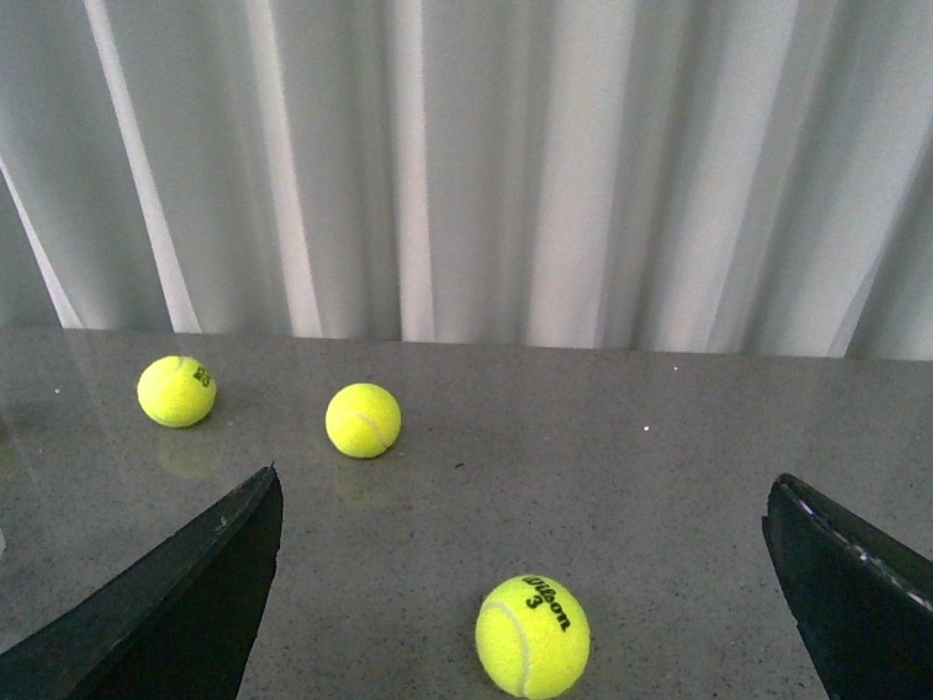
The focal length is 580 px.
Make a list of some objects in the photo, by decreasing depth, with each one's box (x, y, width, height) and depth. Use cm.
1. yellow tennis ball: [137, 356, 80, 71]; 54.4 cm
2. yellow tennis ball: [325, 384, 76, 74]; 50.7 cm
3. yellow tennis ball: [475, 575, 115, 125]; 32.1 cm

